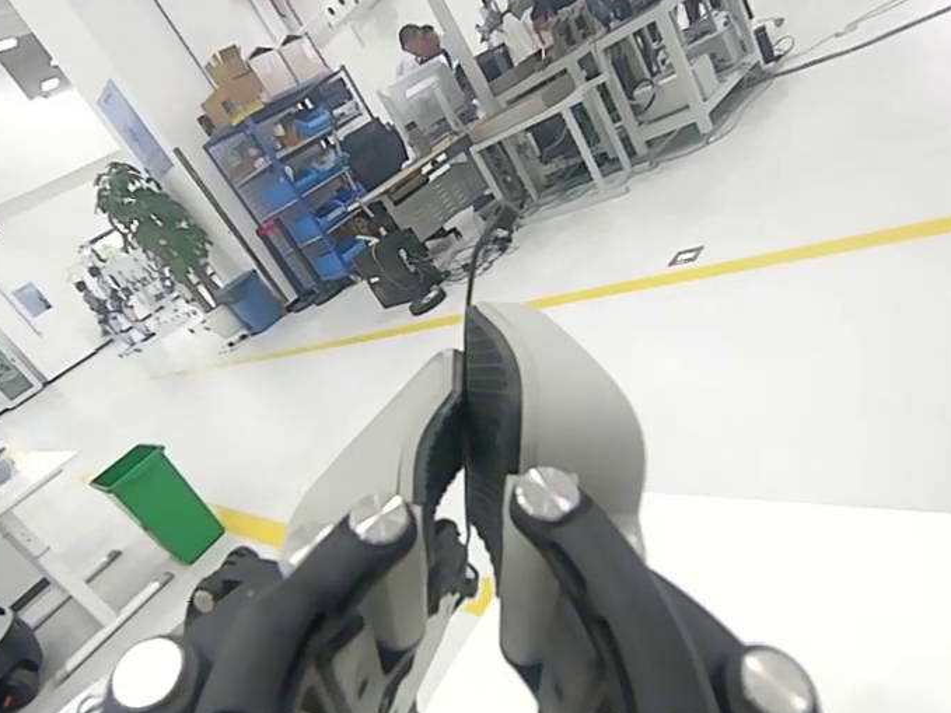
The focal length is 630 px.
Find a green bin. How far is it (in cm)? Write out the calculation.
Pixel: (149, 486)
Endpoints: (118, 458), (212, 544)
Apparent size = √((212 − 118)² + (544 − 458)²) = 127 px
Actual size ≈ 50.0 cm
Distance = focal length × actual size ÷ apparent size = 630 × 50.0 ÷ 127 = 248.0 cm
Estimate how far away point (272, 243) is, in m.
5.149
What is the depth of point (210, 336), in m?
5.953
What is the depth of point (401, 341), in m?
3.517
